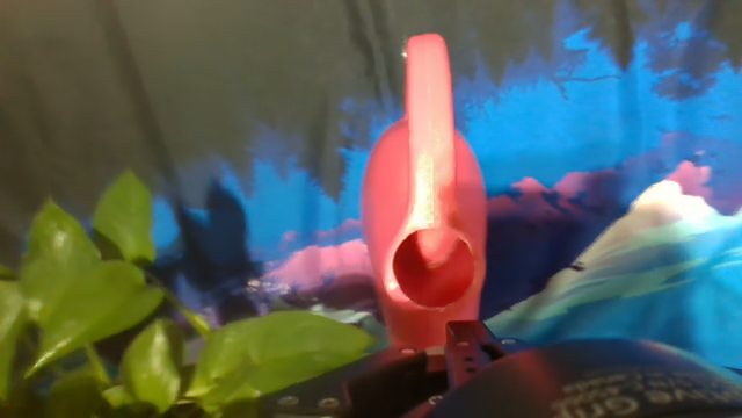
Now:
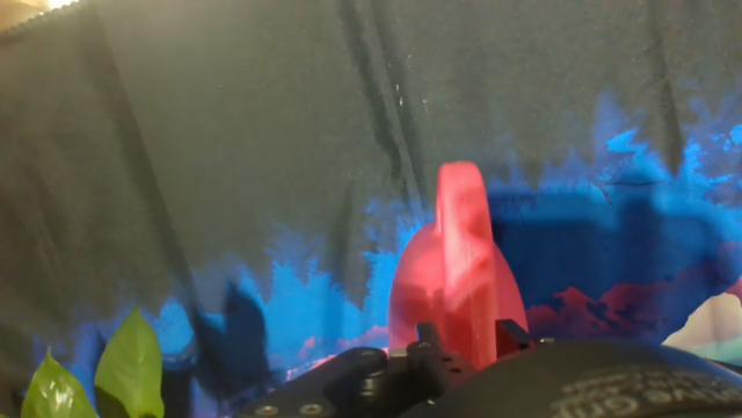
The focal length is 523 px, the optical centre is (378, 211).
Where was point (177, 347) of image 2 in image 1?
[165, 243]
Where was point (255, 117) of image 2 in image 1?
[234, 17]
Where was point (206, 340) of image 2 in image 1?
[191, 235]
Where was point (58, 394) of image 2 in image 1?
[59, 232]
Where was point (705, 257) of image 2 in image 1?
[649, 147]
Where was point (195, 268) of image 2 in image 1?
[179, 166]
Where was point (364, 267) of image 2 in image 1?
[339, 163]
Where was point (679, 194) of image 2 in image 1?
[629, 88]
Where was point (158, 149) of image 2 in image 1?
[141, 49]
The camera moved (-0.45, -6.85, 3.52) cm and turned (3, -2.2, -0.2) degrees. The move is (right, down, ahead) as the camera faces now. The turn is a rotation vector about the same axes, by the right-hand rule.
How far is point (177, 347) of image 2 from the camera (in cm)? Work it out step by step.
Same point in image 1: (165, 243)
Lens distortion: small
With the camera's turn undone = (165, 243) rotated by (-3, 2.2, 0.2) degrees = (187, 269)
Disparity in y = 269 - 347 = -78 px
Pixels from centre = 269 - 211 = 58 px
Depth = (focal length * move down - pixels from centre * move ahead) / disparity = (523 * (-6.85) - 58 * 3.52) / (-78) = (-3582.55 - 204.16) / (-78) = -3786.71 / (-78) = 48.5 cm
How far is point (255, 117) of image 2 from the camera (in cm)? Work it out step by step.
Same point in image 1: (234, 17)
Lens distortion: small
With the camera's turn undone = (234, 17) rotated by (-3, 2.2, 0.2) degrees = (258, 49)
Disparity in y = 49 - 117 = -68 px
Pixels from centre = 49 - 211 = -162 px
Depth = (focal length * move down - pixels from centre * move ahead) / disparity = (523 * (-6.85) - (-162) * 3.52) / (-68) = (-3582.55 - (-570.24)) / (-68) = -3012.31 / (-68) = 44.3 cm
